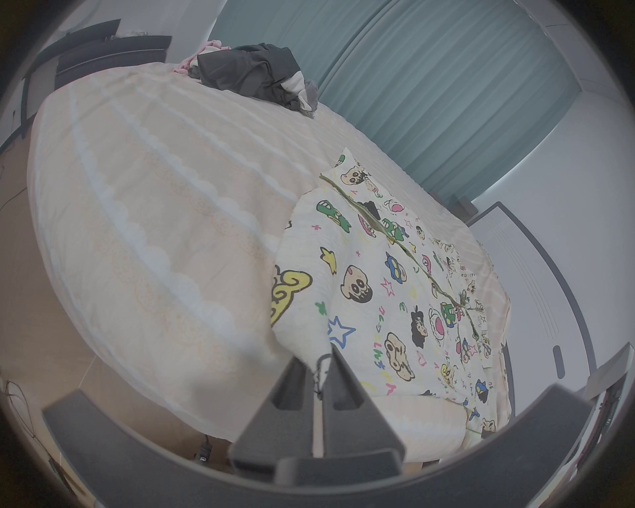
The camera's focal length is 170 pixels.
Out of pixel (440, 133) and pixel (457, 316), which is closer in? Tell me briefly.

Of the two, pixel (440, 133) and pixel (457, 316), the one nearest the camera is pixel (457, 316).

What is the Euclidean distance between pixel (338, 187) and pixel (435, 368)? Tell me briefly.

Measured point to point, pixel (338, 187) and pixel (435, 368) are 30.2 centimeters apart.

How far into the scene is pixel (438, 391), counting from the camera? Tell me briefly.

In this image, the depth of pixel (438, 391) is roughly 14.5 centimeters.

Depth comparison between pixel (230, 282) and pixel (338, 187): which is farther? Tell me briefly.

Of pixel (230, 282) and pixel (338, 187), the one sitting further away is pixel (338, 187).

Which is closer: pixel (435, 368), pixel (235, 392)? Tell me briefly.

Of pixel (435, 368) and pixel (235, 392), the shallower in depth is pixel (235, 392).

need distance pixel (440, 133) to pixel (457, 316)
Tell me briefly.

The 3D distance between pixel (440, 133) and pixel (457, 316) comes to 158.0 centimeters.

